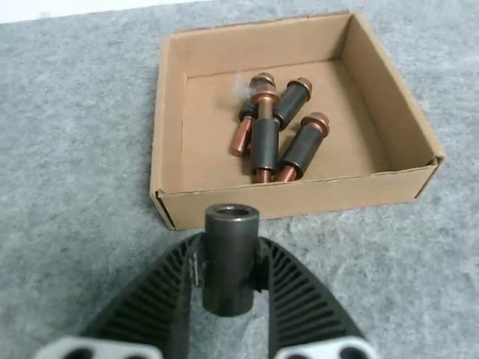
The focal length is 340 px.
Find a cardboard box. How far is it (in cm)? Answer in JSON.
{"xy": [379, 155], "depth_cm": 23.4}
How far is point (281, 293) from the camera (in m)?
0.10
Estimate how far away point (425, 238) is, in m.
0.19
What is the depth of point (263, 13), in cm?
36.1
